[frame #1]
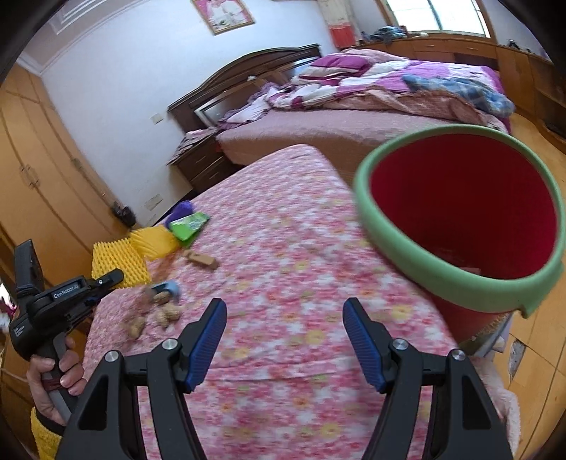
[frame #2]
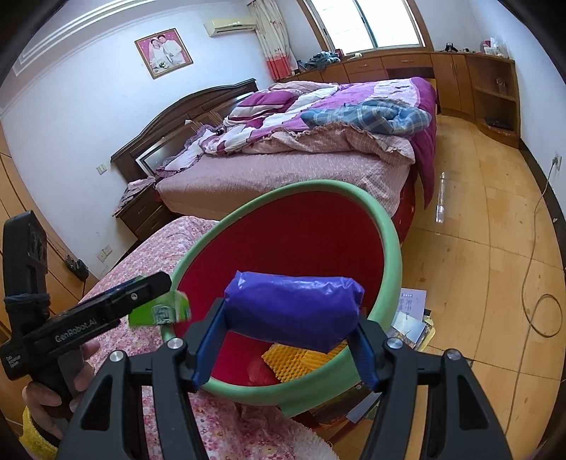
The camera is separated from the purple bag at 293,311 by 90 millimeters.
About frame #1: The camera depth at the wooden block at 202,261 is 252 millimeters.
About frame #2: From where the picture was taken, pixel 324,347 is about 90 millimeters away.
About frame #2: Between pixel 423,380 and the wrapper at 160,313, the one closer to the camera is pixel 423,380.
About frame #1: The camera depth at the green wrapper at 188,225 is 314 millimeters.
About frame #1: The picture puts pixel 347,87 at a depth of 746 millimeters.
